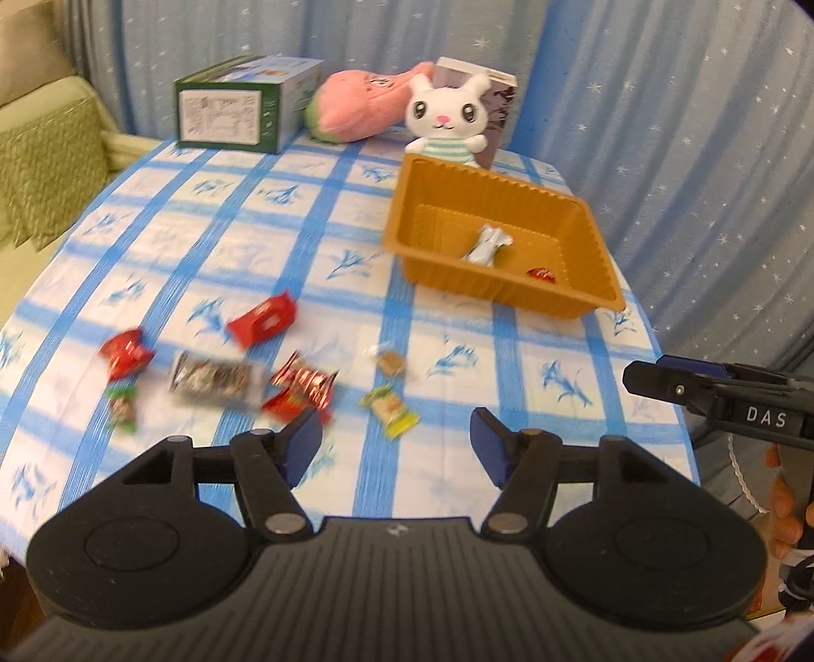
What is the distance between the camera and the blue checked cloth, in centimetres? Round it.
43 centimeters
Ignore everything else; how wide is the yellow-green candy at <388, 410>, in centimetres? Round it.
3 centimeters
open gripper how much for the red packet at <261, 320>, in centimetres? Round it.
3 centimeters
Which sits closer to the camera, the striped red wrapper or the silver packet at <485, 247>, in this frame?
the striped red wrapper
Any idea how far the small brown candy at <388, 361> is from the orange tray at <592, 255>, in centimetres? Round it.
30 centimeters
